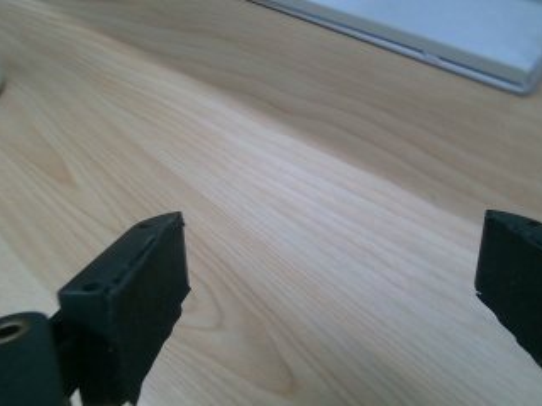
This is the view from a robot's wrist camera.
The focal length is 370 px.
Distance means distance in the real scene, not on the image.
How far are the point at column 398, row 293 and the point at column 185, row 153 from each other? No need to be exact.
13 cm
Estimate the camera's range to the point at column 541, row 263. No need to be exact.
7 cm
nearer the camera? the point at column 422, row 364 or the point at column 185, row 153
The point at column 422, row 364
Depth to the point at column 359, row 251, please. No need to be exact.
16 cm
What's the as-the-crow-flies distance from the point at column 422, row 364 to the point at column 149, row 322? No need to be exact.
10 cm
